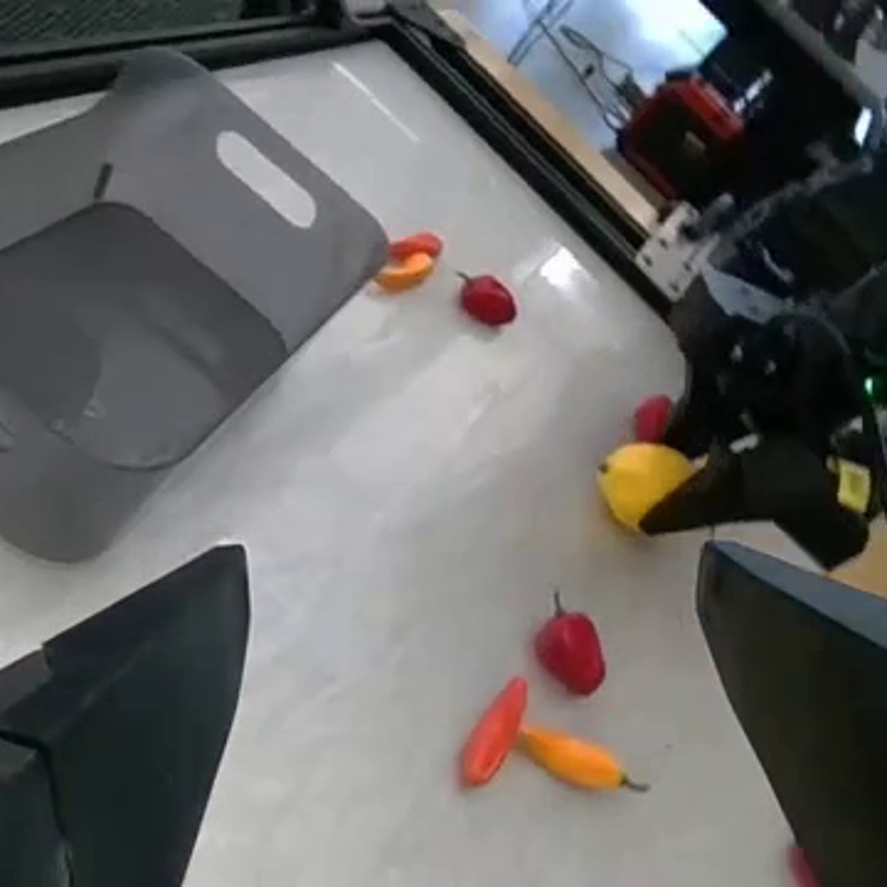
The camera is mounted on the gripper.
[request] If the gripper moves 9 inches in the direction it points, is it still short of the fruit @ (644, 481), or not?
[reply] Yes.
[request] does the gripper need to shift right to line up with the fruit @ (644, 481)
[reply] Yes.
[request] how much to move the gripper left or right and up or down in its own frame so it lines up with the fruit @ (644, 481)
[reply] Right: 5.1 inches and down: 4.5 inches.
